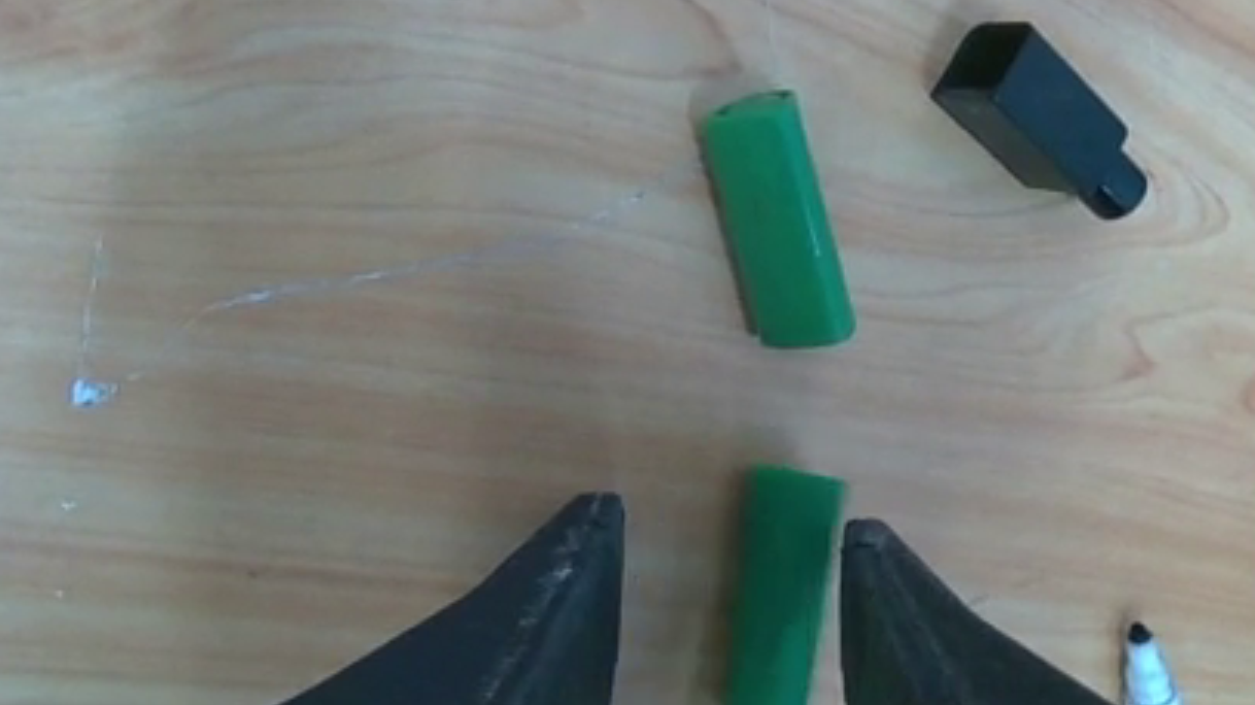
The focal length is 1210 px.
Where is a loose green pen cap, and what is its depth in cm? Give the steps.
Pixel: (777, 619)
Edges: (732, 616), (820, 629)
Size in the image = √((820 − 732)² + (629 − 616)²) = 89 px
Real size ≈ 1.2 cm
Distance from the camera = focal length × real size / size in the image = 1210 × 1.2 / 89 = 16.3 cm
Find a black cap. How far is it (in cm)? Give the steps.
Pixel: (1040, 119)
Edges: (1006, 167), (1086, 86)
Size in the image = √((1086 − 1006)² + (167 − 86)²) = 114 px
Real size ≈ 1.5 cm
Distance from the camera = focal length × real size / size in the image = 1210 × 1.5 / 114 = 15.9 cm
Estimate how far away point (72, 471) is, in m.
0.12
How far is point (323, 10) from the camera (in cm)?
12.3
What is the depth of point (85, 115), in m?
0.12
